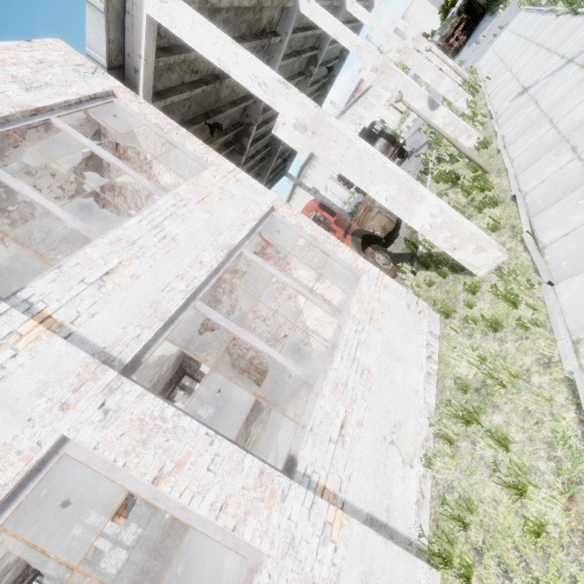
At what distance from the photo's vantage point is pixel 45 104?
440 centimetres

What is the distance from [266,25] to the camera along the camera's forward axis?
9.47 meters

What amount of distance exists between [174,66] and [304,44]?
9.44 metres

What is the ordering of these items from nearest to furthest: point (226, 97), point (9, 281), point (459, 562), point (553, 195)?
point (459, 562) < point (553, 195) < point (9, 281) < point (226, 97)

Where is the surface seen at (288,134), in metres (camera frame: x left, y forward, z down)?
(0.06, 5.36, -2.89)

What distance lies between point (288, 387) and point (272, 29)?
11792 mm

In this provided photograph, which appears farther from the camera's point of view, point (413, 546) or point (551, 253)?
point (551, 253)

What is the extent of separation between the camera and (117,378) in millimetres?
2820

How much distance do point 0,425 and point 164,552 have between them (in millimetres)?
9838

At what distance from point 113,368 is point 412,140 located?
27.9 metres

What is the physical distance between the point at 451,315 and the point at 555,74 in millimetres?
8261

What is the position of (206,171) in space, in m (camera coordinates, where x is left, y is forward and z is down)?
(1.53, 5.23, -2.16)

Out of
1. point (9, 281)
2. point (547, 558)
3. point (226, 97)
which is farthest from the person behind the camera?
point (226, 97)

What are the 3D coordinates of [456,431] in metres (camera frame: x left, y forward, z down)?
(-2.23, 3.96, 1.89)

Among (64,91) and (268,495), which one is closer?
(268,495)

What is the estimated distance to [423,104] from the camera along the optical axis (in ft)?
32.6

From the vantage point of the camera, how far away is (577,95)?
6578 mm

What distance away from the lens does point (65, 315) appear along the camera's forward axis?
10.1 feet

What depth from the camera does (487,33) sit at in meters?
23.9

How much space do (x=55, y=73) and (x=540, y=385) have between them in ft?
27.7

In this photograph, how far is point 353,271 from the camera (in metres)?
5.78

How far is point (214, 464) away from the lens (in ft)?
9.21

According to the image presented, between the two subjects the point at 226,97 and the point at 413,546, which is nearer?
the point at 413,546
